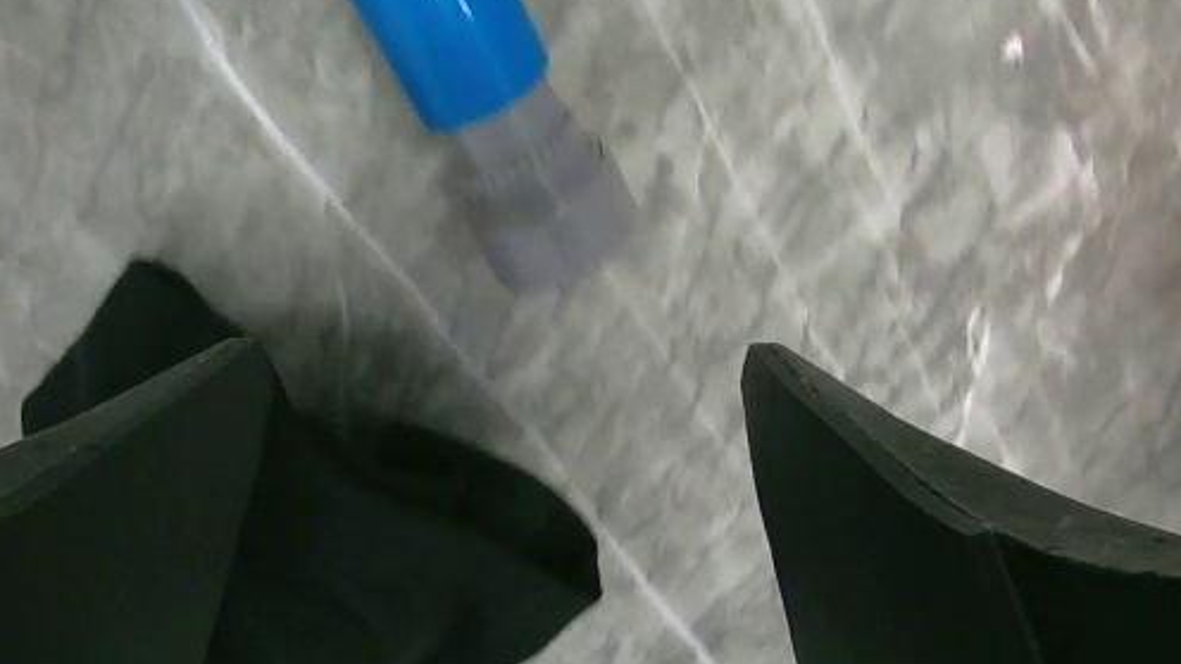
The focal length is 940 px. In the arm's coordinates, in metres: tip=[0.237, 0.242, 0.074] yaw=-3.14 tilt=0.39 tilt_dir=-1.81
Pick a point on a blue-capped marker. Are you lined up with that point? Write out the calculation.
Blue-capped marker: pixel (544, 196)
Where the gripper would land: (488, 250)
Error right in the image ~ 0.010 m
Error up in the image ~ 0.011 m
Image right, in the arm's axes = (cos(yaw), sin(yaw)) = (cos(-3.14), sin(-3.14)) = (-1.000, -0.002)
Image up, in the arm's axes = (-sin(yaw), cos(yaw)) = (0.002, -1.000)
Move = error right * image right + error up * image up = 0.010 * (-1.000, -0.002) + 0.011 * (0.002, -1.000) = (-0.010, -0.011) m
Goal = tip + move = (0.237, 0.242) + (-0.010, -0.011) = (0.227, 0.231) m
Length of the move = sqrt((-0.010)**2 + (-0.011)**2) = 0.015 m
Lined up (within 0.02 m)? 0.015 < 0.02, so yes
